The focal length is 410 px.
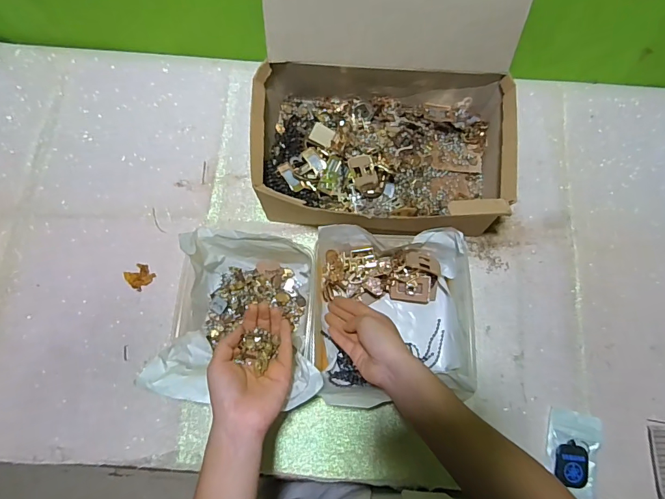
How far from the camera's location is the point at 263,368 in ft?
1.42

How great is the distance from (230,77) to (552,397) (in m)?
0.66

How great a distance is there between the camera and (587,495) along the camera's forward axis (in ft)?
1.60

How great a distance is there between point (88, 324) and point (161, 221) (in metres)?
0.17

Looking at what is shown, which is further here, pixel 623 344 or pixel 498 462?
pixel 623 344

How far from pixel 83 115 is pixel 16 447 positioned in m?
0.47

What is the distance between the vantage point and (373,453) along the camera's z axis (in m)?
0.51

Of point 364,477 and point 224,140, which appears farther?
point 224,140

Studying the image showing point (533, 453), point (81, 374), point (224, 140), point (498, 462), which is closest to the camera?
point (498, 462)

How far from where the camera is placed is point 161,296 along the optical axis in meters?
0.58

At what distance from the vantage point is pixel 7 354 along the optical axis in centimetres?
55.9

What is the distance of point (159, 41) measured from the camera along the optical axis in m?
0.66

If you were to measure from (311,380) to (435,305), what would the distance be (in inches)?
8.39

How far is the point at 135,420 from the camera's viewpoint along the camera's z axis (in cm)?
53.1

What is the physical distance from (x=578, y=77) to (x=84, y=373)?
83.9 cm

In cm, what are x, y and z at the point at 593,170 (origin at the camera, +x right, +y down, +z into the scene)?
(39.2, -11.8, 59.6)

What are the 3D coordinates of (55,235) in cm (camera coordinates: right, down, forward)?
(-39.3, -1.9, 60.1)

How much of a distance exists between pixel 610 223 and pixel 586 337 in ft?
0.56

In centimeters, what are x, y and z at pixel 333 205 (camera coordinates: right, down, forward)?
(0.2, -6.1, 56.0)

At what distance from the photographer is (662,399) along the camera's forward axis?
507mm

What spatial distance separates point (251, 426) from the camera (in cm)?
38.6

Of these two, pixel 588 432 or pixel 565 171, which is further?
pixel 565 171

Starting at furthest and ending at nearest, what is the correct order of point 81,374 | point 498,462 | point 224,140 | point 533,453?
1. point 224,140
2. point 81,374
3. point 533,453
4. point 498,462
